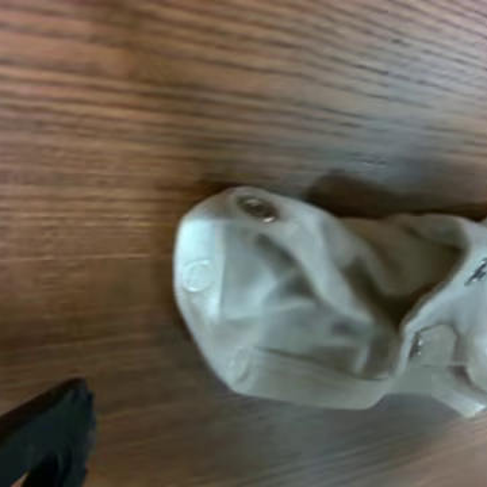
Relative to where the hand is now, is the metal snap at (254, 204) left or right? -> Left
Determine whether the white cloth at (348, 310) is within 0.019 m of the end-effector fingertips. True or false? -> False
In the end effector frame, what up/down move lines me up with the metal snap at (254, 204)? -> 0.033 m up
